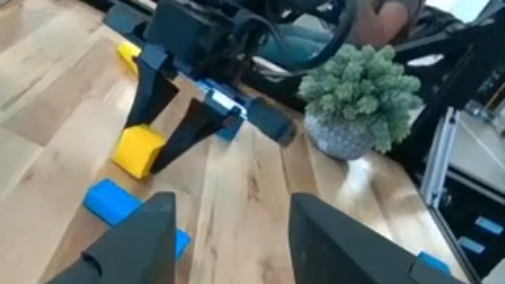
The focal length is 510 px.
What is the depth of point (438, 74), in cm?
72.7
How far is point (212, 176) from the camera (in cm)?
47.1
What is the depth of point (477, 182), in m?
0.82
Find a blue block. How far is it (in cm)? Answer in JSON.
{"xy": [108, 201], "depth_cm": 35.0}
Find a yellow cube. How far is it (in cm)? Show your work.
Position in the image: (140, 143)
Edge pixels: (125, 170), (149, 128)
Apparent size = √((149 - 125)² + (170 - 128)²) = 48 px
Physical size ≈ 3.9 cm
Distance = focal length × physical size / apparent size = 510 × 3.9 / 48 = 41.4 cm
